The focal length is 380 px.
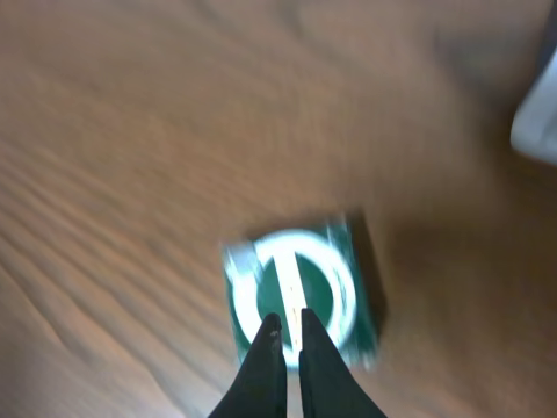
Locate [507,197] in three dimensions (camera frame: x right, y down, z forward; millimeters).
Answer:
(116, -6, 189)

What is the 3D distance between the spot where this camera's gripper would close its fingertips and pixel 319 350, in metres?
0.025

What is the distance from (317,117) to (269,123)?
28 mm

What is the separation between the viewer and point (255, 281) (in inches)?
6.83

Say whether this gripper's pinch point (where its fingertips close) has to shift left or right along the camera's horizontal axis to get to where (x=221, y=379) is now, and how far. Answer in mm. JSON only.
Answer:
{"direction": "left", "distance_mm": 29}

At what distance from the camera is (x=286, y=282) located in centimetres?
16.9

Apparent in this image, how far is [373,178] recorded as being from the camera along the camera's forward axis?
0.669ft

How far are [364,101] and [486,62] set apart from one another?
0.072 metres

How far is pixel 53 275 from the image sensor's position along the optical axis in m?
0.221

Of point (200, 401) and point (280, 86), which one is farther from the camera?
point (280, 86)

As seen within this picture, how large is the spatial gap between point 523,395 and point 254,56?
0.231 metres

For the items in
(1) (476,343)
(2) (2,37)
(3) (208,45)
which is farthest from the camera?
(2) (2,37)

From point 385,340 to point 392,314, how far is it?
0.013 metres

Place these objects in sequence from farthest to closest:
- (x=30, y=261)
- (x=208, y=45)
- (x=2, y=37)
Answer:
(x=2, y=37)
(x=208, y=45)
(x=30, y=261)

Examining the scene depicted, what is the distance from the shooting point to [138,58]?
10.12 inches

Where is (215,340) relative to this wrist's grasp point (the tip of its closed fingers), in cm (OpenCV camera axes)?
(-3.3, 3.4, 10.0)

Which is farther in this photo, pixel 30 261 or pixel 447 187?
pixel 30 261

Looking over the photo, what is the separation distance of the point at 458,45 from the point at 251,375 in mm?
225

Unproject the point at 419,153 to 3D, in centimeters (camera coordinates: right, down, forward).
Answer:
(7.7, -3.0, 20.3)

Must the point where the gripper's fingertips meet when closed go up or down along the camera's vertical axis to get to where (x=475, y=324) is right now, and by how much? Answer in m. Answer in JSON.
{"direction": "down", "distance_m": 0.020}

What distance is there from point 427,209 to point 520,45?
0.367 feet

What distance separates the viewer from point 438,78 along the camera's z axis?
214 millimetres

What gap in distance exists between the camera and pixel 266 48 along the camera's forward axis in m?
0.241

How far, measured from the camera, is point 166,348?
0.198 meters

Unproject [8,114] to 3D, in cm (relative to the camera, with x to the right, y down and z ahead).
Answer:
(-19.0, -6.7, 26.4)

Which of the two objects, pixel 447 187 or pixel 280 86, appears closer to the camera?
pixel 447 187

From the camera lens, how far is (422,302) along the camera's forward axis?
18.2cm
